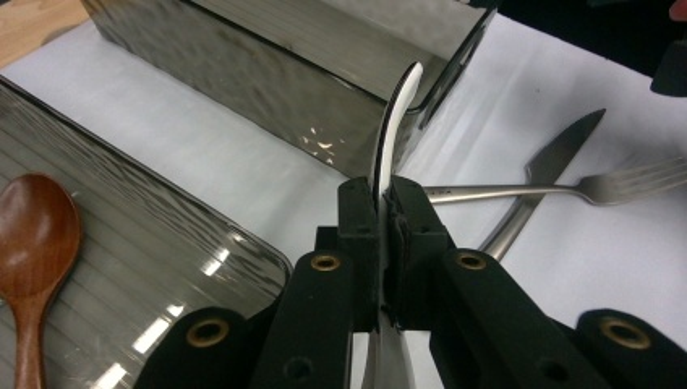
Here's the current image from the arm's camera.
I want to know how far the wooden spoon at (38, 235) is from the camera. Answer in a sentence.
I'd estimate 17.1cm.
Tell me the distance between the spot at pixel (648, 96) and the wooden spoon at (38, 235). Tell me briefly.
Just about 44.3cm.
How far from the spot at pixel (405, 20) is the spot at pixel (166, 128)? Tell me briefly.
Straight line: 20.6cm.
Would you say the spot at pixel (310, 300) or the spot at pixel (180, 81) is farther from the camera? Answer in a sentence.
I think the spot at pixel (180, 81).
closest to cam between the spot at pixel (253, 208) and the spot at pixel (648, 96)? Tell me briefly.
Closer: the spot at pixel (253, 208)
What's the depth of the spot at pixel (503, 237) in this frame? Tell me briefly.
21.8cm or so.
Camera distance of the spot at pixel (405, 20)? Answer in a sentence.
It's roughly 29.1cm from the lens.
